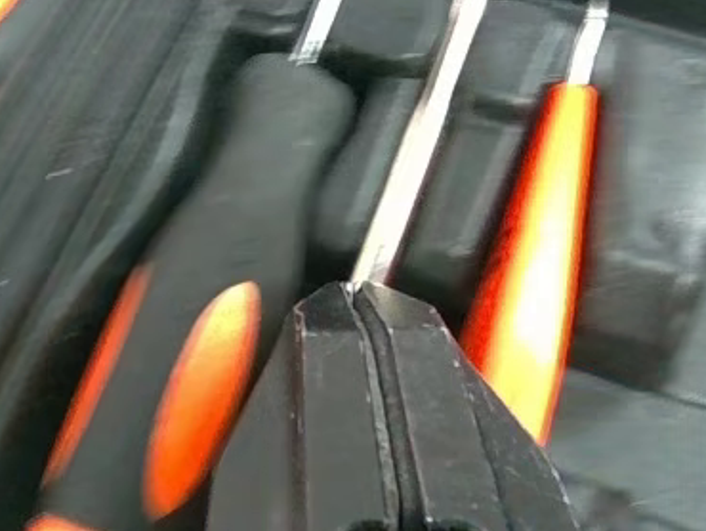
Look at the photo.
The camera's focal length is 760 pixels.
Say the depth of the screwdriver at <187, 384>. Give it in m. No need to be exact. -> 0.09 meters
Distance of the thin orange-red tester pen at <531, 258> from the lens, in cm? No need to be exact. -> 10 centimeters
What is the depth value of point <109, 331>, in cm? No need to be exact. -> 10 centimeters
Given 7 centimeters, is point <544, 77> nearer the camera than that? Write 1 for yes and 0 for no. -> 0
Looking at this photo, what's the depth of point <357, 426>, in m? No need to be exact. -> 0.07 meters
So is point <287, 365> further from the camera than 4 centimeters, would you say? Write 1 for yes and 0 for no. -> 1
